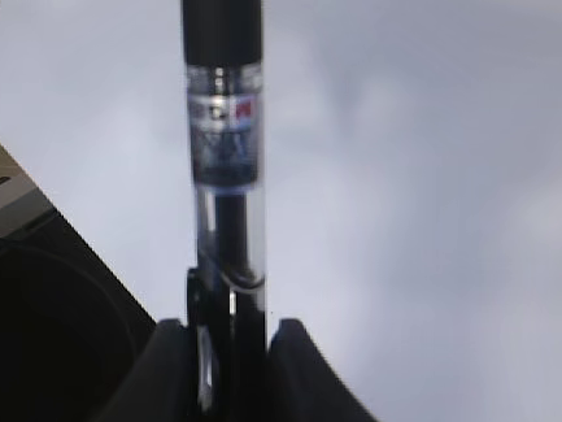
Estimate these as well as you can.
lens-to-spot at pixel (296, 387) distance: 91 millimeters.
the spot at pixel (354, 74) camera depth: 301 millimeters.
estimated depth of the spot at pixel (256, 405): 113 millimeters.
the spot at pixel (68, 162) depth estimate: 330 millimeters.
